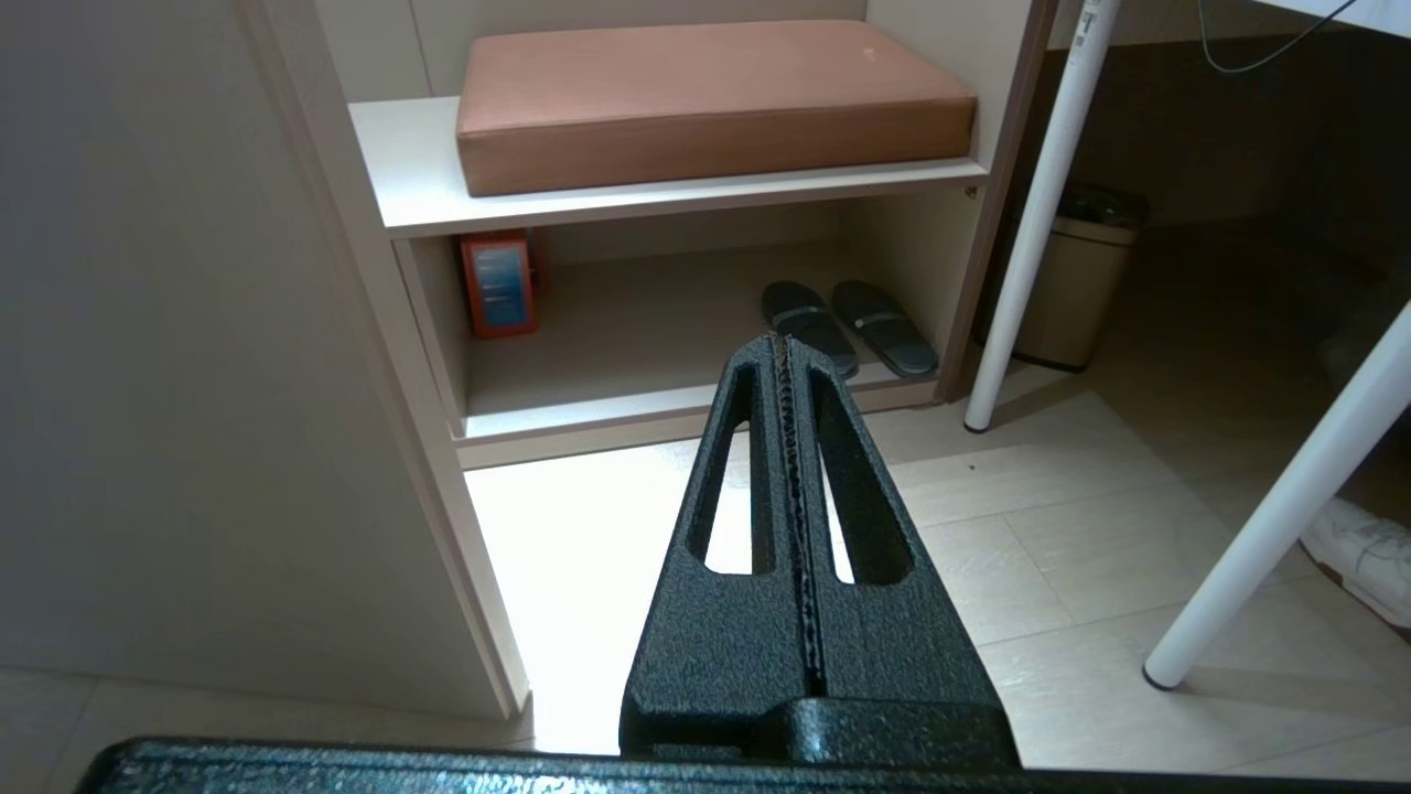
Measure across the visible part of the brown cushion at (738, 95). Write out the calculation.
Physical size ≈ 69.0 cm
Endpoints: (458, 118), (955, 78)
Size in the image = √((955 − 458)² + (118 − 78)²) = 499 px
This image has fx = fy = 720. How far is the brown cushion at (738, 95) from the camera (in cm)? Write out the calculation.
Distance = focal length × physical size / size in the image = 720 × 69.0 / 499 = 99.6 cm
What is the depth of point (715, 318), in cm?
135.9
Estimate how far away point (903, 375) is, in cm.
123.0
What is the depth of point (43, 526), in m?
0.67
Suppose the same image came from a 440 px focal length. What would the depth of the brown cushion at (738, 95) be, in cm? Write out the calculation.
Distance = focal length × physical size / size in the image = 440 × 69.0 / 499 = 60.8 cm
